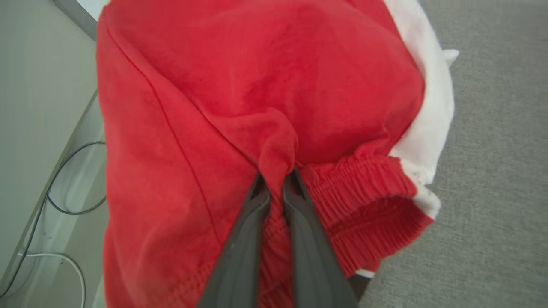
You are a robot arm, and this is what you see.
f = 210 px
<question>Give the depth of pixel (460,211) relative to the camera.</question>
<answer>10.6 centimetres</answer>
<question>Is pixel (399,281) more distant from the camera than 20 centimetres?</question>
<answer>No</answer>
<question>Which has the lower depth value, pixel (448,228) or pixel (486,85)?</question>
<answer>Pixel (448,228)</answer>
<question>From where this photo was taken, how far away is pixel (486,132)?</question>
<answer>11.9 centimetres</answer>
